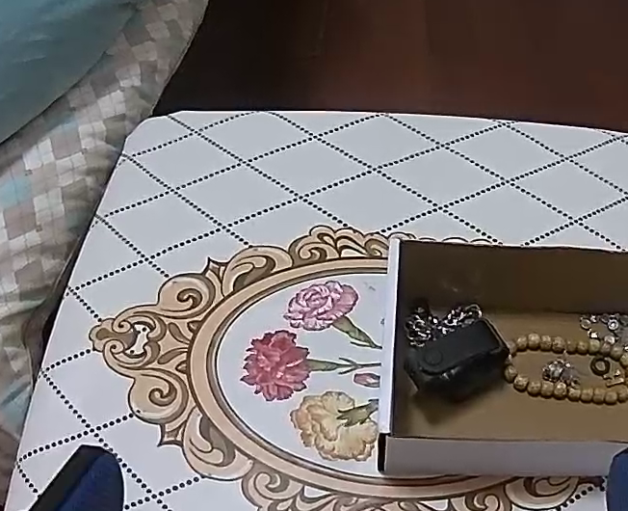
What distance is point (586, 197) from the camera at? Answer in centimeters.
About 43.5 cm.
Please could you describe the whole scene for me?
A white tabletop with a dotted diamond pattern and a printed gold frame around pink, red and yellow flowers fills most of the view. An open box on the right holds a black case, a tan beaded strand and some silvery jewelry. A checked fabric lies to the left, a dark brown surface is behind the table, and two dark blue gripper tips show at the bottom.
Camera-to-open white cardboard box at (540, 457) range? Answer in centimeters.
Depth: 28.2 cm.
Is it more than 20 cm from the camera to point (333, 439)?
Yes.
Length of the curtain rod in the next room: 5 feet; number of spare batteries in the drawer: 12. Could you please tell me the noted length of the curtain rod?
The curtain rod is noted as 5 feet long.
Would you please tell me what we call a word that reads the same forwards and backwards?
A palindrome
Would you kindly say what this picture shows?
It shows an open box of jewelry and a small black case on a white table decorated with flowers and an ornate frame design.
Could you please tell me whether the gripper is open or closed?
The gripper is open, with its two dark blue fingertips far apart at the bottom corners of the view.
